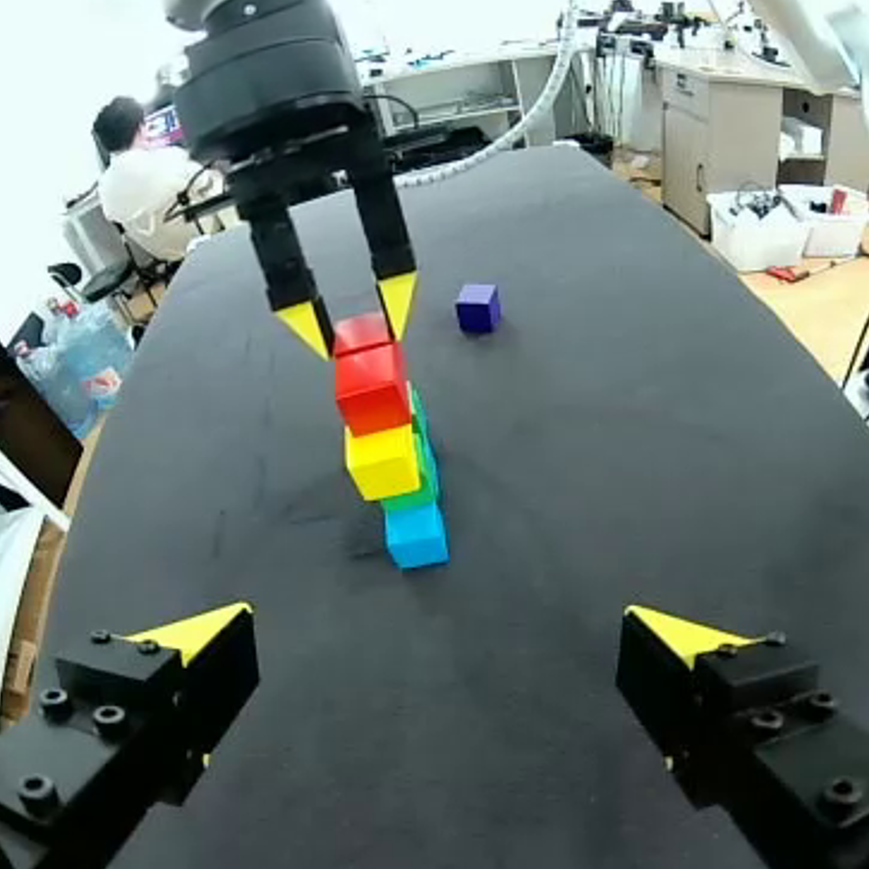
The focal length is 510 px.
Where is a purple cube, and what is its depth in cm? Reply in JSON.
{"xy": [477, 310], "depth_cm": 41.9}
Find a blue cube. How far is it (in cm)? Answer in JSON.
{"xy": [415, 527], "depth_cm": 28.0}
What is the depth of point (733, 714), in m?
0.064
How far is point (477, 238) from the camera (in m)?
0.559
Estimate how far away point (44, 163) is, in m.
1.885
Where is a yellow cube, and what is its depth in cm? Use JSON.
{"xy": [381, 460], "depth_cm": 24.4}
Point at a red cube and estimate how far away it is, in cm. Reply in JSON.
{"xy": [372, 377], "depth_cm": 24.0}
